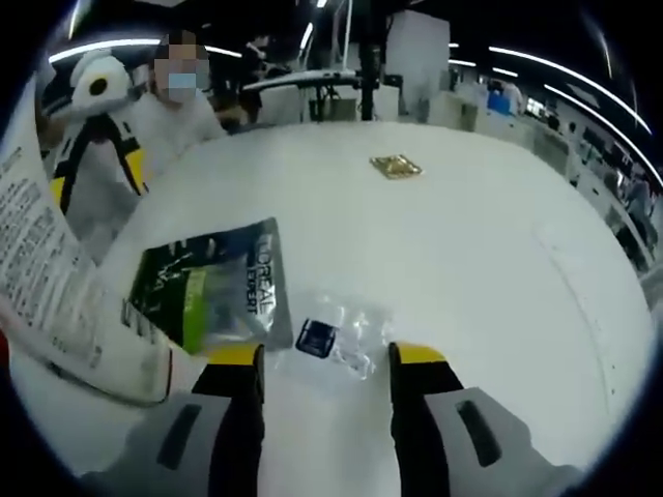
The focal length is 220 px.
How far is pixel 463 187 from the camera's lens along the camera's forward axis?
0.258 m

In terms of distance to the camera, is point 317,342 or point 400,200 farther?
point 400,200

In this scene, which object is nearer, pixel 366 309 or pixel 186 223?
pixel 366 309

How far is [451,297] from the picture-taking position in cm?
14.4

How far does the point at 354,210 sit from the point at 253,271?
0.116m

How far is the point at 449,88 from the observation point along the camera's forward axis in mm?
2497

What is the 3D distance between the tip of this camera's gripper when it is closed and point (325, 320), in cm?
1.8

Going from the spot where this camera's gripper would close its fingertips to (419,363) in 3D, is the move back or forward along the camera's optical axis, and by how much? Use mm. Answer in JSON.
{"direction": "back", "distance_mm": 47}

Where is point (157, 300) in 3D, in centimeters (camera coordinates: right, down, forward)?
(-14.2, 4.3, 13.9)

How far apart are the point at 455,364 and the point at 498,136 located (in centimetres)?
264.3

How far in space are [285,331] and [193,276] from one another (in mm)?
94

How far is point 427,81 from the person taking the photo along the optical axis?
2.645 m

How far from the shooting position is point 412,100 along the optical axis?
118.21 inches

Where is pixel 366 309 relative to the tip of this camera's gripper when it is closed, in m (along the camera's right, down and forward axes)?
(0.014, -0.015, 0.014)

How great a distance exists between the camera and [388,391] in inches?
4.04

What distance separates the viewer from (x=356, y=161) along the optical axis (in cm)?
30.6

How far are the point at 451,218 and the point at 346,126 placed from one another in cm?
36.0

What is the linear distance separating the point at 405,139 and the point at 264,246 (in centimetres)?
37.9

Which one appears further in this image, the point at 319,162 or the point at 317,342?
the point at 319,162

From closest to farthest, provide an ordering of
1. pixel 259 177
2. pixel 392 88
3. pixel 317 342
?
pixel 317 342 → pixel 259 177 → pixel 392 88

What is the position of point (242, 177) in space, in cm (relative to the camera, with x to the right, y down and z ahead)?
(-12.1, -10.2, 28.3)

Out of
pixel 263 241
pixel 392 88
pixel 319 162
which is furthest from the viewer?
pixel 392 88

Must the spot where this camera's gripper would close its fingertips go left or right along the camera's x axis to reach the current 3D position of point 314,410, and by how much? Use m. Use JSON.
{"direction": "left", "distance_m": 0.019}

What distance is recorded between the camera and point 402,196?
0.238 m

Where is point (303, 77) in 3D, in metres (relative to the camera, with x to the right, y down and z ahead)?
(-0.059, -0.403, 0.395)

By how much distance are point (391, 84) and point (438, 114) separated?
1.089m

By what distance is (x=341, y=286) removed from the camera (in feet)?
0.511
